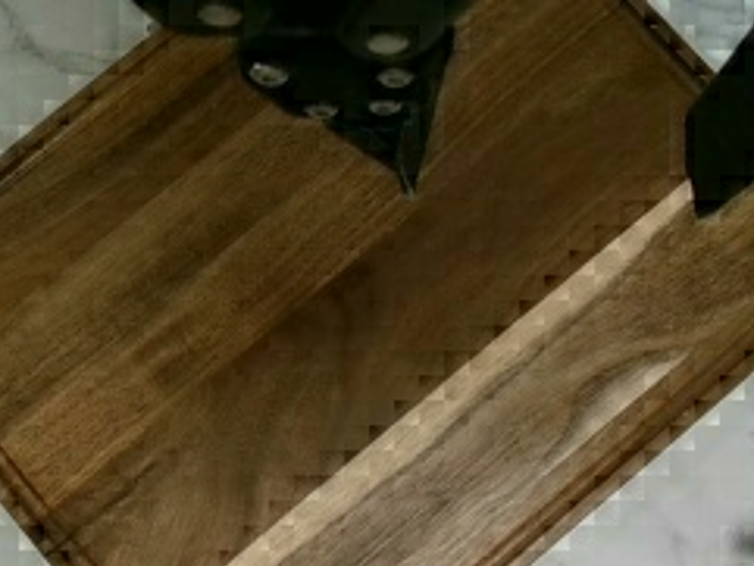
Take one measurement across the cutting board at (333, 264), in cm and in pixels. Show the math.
True size ~ 31.1 cm
Endpoints: (146, 45), (561, 530)
Size in the image = sqrt((561 - 146)**2 + (530 - 45)**2) = 638 px
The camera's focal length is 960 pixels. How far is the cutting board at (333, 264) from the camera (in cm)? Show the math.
Distance from the camera = focal length * true size / size in the image = 960 * 31.1 / 638 = 46.8 cm
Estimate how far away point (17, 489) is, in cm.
45.2
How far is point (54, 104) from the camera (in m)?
0.485
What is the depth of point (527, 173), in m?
0.470
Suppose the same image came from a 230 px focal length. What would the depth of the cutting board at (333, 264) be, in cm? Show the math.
Distance from the camera = focal length * true size / size in the image = 230 * 31.1 / 638 = 11.2 cm
